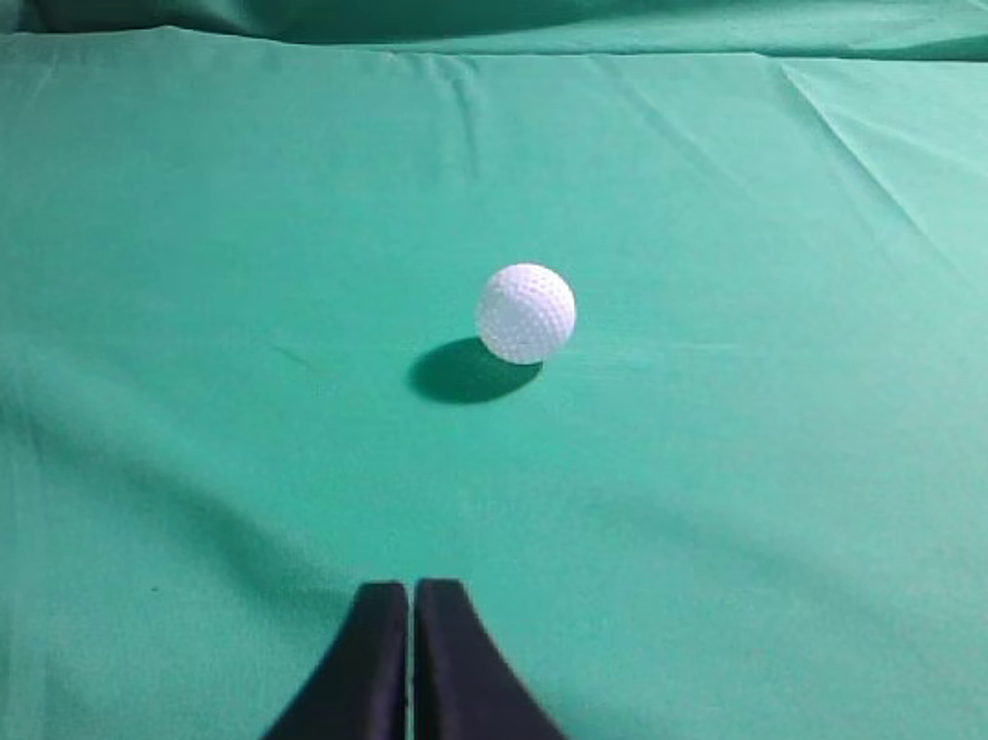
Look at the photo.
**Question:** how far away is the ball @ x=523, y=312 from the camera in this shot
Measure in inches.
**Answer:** 12.4 inches

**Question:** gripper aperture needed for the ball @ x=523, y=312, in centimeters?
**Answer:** 3.5 centimeters

